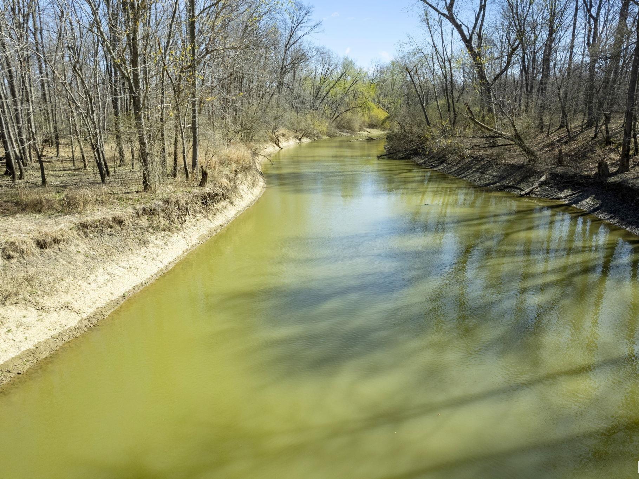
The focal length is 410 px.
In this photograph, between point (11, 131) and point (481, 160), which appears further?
point (481, 160)

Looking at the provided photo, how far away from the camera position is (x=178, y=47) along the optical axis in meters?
15.1

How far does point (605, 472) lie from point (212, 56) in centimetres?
1470

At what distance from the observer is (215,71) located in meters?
19.2

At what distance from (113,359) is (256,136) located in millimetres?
21464

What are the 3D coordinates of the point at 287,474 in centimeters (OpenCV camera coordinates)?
(-34, 253, 446)

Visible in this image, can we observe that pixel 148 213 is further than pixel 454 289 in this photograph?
Yes

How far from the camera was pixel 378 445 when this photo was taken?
475 cm

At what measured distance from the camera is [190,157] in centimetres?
1773

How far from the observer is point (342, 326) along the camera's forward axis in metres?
7.42

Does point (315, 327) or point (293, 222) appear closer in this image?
point (315, 327)

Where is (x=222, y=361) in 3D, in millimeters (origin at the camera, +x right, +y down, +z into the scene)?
(-1510, 1913, 6517)

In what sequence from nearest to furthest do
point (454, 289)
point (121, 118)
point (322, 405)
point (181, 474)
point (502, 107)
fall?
point (181, 474) < point (322, 405) < point (454, 289) < point (121, 118) < point (502, 107)

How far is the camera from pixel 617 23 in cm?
1761

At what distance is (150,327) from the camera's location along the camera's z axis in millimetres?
7598

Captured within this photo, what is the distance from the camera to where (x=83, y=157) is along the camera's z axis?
15.5 metres

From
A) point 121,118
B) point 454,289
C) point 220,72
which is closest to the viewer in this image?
point 454,289

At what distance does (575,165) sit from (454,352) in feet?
48.4

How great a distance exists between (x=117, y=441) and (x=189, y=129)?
16293 mm

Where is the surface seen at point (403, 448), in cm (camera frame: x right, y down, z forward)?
(96, 239, 471)

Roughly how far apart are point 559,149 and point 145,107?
16.7 m

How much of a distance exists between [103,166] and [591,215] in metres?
16.2

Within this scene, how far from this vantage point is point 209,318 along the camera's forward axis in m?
7.93
